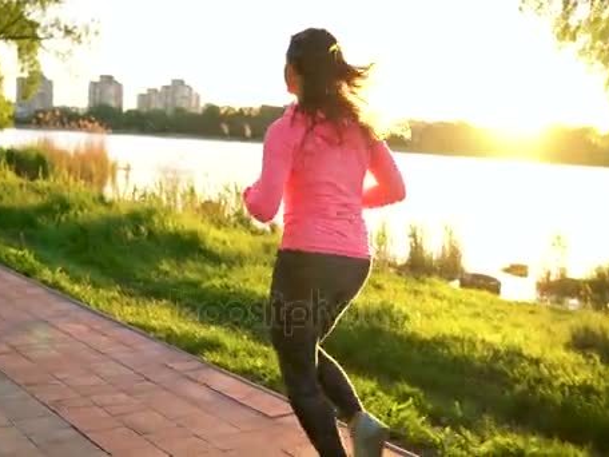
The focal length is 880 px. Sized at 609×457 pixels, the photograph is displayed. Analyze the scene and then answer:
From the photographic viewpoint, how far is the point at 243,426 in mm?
4346

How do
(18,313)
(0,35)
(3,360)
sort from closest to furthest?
(3,360) → (18,313) → (0,35)

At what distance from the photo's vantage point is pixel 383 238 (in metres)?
14.0

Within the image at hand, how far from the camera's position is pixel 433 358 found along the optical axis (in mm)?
6753

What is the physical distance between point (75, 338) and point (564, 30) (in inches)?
212

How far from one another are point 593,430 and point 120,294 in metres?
4.38

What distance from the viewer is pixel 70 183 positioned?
661 inches

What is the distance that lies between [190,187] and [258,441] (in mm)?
12216

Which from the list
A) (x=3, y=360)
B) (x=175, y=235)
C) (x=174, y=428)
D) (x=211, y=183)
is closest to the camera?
(x=174, y=428)

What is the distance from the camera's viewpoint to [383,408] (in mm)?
5024

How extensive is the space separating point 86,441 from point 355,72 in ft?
7.01

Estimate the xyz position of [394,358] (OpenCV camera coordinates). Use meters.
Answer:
(0.69, 0.99, 6.73)

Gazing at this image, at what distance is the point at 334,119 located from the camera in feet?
10.2

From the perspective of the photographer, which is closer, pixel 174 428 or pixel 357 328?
pixel 174 428

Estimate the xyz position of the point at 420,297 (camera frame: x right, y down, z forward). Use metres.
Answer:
(1.31, 0.78, 10.00)

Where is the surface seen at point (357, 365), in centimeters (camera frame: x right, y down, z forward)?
(40, 104, 668)

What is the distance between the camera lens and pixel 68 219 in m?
12.2

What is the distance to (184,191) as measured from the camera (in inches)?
628

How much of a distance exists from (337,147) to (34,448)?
2002mm

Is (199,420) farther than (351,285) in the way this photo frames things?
Yes

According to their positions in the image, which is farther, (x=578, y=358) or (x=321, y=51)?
(x=578, y=358)

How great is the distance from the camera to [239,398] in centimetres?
481

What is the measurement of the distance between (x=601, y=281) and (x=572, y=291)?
1.66 feet
